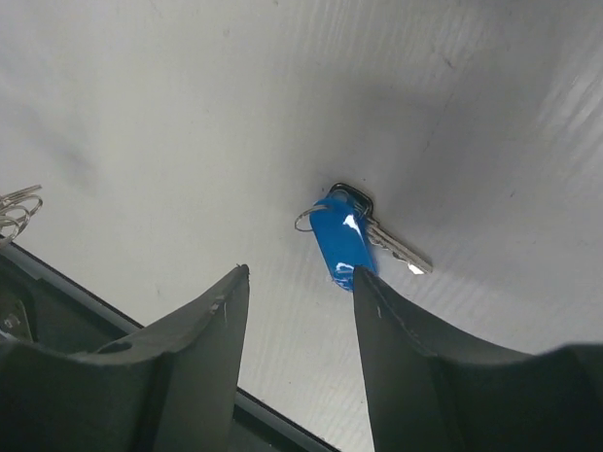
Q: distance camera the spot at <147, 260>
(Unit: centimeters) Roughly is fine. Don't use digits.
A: twenty-four centimetres
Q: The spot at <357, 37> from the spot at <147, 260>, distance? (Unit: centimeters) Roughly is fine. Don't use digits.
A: eighteen centimetres
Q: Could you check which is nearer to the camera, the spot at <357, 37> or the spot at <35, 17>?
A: the spot at <357, 37>
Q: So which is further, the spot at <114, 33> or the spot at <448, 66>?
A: the spot at <114, 33>
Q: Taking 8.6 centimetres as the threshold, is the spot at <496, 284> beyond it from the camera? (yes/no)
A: yes
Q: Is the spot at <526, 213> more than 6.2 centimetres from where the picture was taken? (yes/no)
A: yes
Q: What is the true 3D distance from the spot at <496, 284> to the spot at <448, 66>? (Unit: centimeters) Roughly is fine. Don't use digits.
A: eight centimetres
